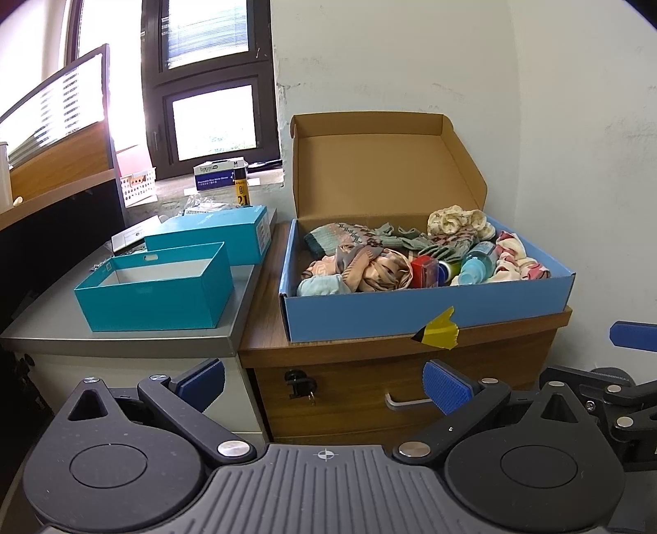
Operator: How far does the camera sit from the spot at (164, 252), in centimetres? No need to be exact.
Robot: 31
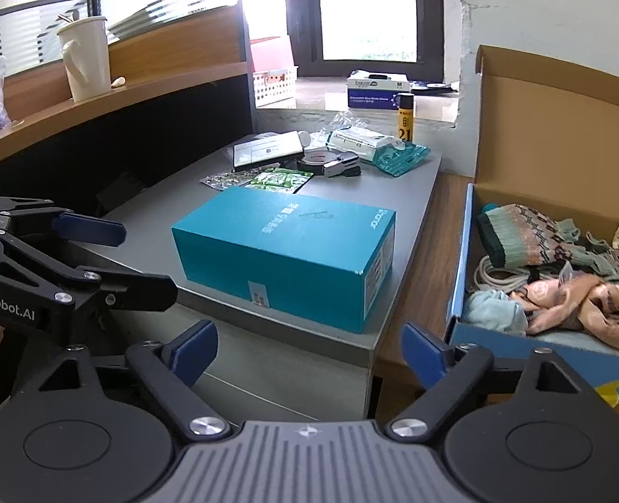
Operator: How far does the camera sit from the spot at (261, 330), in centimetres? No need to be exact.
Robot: 27
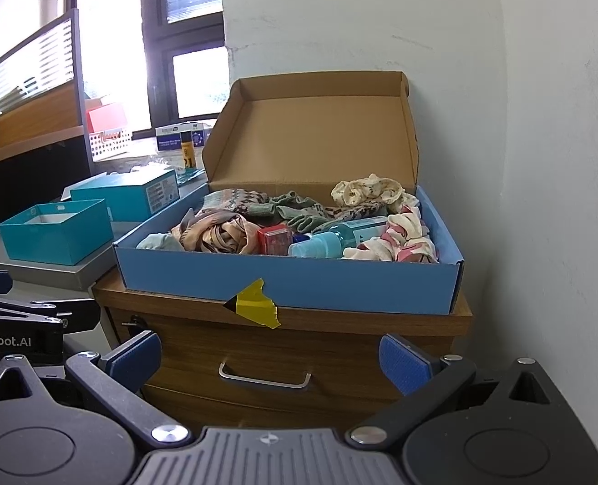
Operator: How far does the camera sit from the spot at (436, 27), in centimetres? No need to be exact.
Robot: 52
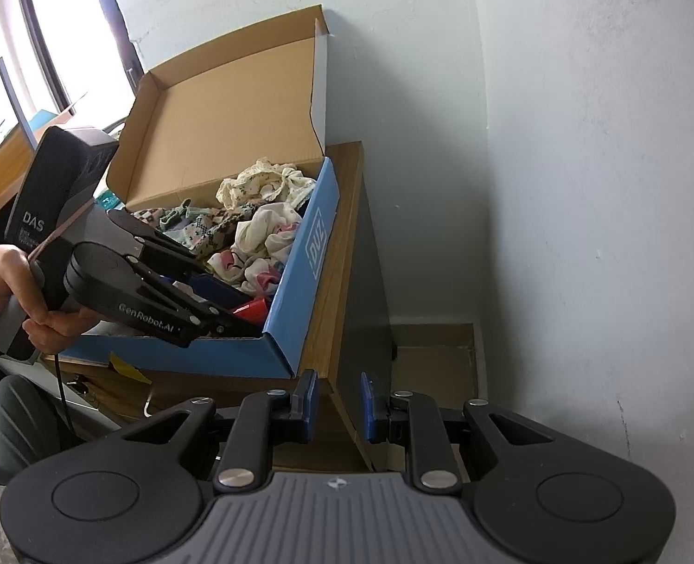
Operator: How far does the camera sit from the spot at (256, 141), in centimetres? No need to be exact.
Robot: 39
